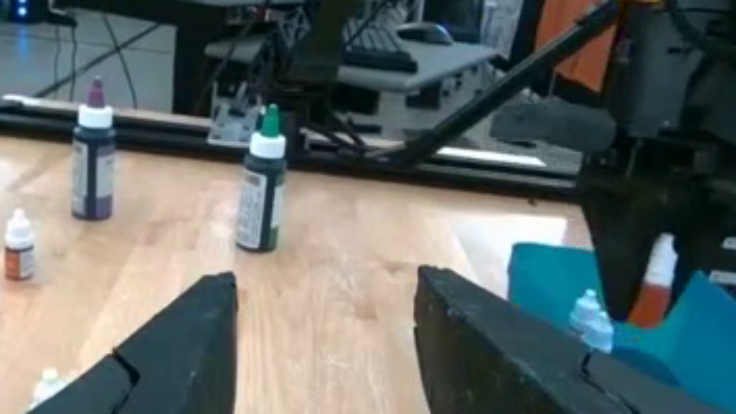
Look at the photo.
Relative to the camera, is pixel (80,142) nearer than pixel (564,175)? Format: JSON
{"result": true}
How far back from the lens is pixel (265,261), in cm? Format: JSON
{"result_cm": 54.7}
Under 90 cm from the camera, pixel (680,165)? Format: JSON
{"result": true}
